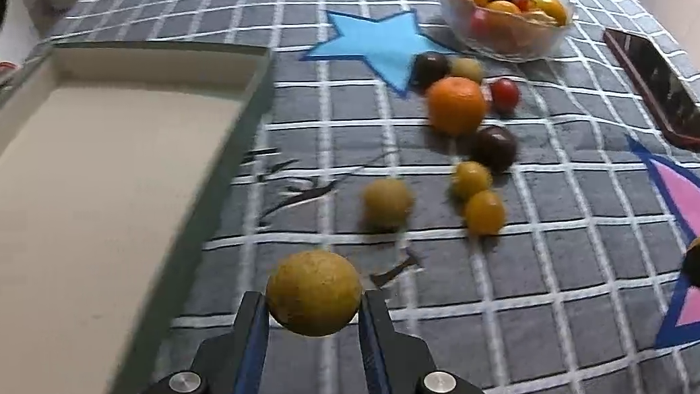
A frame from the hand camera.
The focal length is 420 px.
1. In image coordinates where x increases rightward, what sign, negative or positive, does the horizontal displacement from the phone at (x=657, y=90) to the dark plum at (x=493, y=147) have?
negative
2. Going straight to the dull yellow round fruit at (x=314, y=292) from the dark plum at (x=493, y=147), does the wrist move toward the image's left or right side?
left
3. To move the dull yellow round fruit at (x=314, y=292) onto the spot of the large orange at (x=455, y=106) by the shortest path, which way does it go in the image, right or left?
right
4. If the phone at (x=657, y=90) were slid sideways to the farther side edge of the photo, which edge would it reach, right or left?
left
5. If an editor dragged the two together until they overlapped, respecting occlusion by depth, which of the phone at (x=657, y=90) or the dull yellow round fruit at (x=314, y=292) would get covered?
the phone
